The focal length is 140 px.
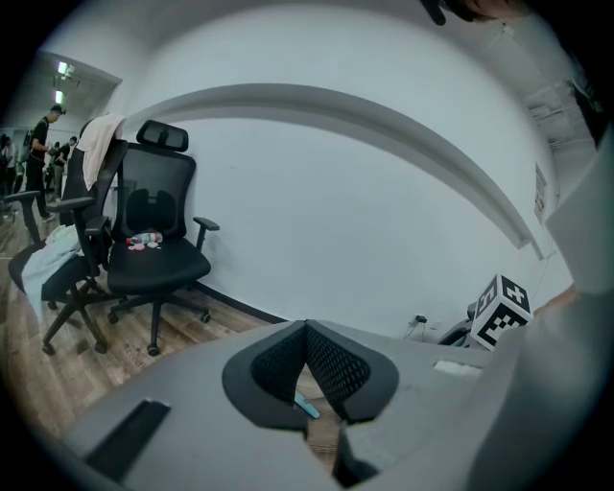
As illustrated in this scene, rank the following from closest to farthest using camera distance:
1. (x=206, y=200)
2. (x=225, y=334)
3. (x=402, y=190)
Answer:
1. (x=402, y=190)
2. (x=225, y=334)
3. (x=206, y=200)

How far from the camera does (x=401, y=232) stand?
2.491 ft

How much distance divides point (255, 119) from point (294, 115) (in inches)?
9.55

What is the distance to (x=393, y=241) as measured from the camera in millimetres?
776

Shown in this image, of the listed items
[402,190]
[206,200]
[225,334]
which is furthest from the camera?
[206,200]

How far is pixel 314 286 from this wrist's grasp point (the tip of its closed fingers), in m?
0.812

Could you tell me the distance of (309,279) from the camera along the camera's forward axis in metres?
0.888

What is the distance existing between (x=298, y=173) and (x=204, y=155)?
0.690 meters

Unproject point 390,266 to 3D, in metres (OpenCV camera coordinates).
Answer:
(0.519, 0.120, 0.810)

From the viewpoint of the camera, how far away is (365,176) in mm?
718

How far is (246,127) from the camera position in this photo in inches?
28.15

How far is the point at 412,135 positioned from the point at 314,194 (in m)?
0.690

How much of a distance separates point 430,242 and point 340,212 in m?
0.614

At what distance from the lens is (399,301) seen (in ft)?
2.811

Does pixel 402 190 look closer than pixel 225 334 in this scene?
Yes

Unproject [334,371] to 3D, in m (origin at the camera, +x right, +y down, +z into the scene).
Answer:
(0.017, 0.076, 0.071)

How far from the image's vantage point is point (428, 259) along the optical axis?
77.2 centimetres

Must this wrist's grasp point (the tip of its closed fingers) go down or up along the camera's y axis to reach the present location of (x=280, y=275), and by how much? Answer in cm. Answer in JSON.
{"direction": "down", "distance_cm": 13.3}

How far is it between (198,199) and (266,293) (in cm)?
81.9

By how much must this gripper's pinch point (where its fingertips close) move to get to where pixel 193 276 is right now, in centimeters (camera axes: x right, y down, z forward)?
(-55.6, 9.4, 48.5)

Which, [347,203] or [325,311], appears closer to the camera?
[347,203]

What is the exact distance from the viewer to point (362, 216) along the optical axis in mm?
767

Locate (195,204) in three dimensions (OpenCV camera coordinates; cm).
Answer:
(-78.8, -29.8, 86.6)

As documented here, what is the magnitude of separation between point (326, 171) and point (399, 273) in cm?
75.8

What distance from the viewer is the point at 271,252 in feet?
2.878

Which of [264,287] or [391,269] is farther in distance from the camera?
[264,287]

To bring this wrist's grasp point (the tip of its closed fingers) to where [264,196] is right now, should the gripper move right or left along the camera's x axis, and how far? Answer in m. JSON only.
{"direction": "left", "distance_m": 0.251}
